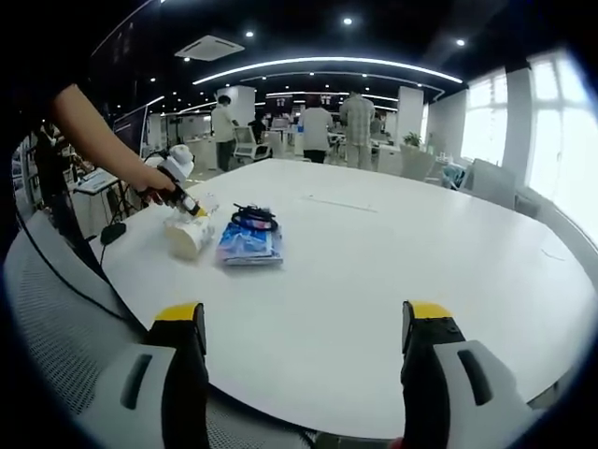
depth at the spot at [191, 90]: 4391mm.
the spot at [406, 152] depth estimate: 2096mm.
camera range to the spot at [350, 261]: 369mm.
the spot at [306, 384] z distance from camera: 163mm.
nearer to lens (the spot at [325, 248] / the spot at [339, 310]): The spot at [339, 310].
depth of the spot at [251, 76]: 4471mm.
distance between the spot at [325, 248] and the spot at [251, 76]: 6089mm.
